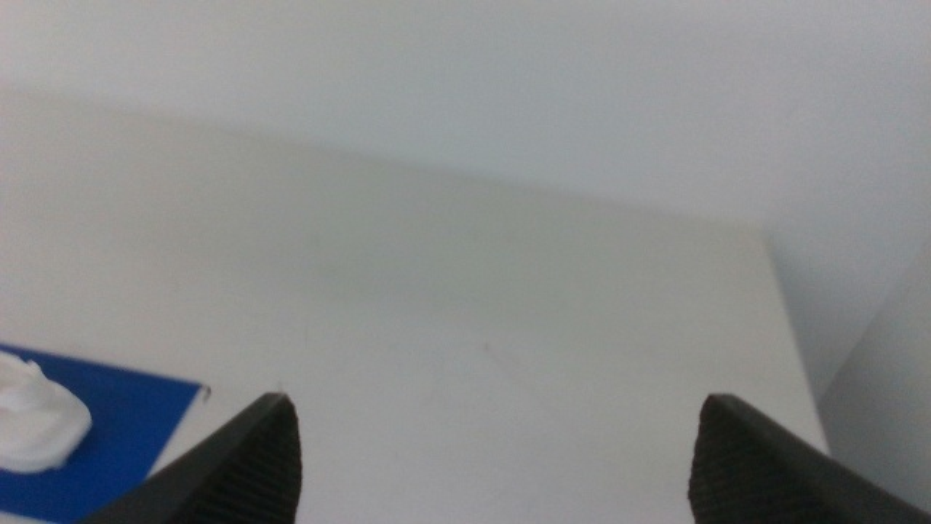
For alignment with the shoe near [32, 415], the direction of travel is left.
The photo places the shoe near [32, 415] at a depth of 355 mm.
